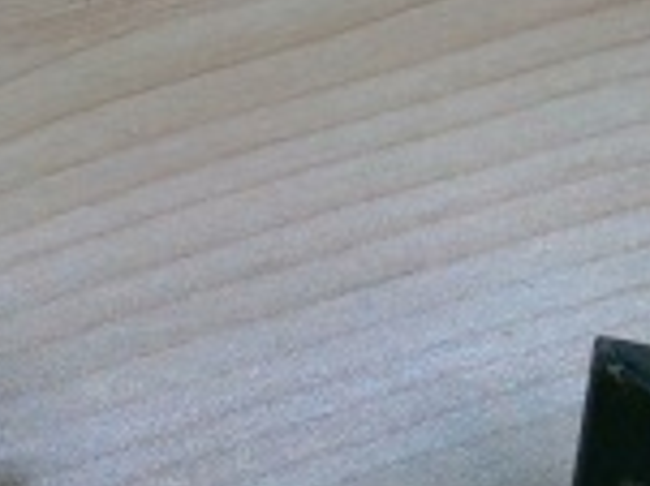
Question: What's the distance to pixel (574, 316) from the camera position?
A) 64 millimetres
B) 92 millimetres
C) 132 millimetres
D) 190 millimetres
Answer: C) 132 millimetres

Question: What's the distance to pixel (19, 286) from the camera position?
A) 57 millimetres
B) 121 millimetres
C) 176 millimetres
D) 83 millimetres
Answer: B) 121 millimetres

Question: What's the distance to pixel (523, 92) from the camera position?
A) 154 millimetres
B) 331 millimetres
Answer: A) 154 millimetres

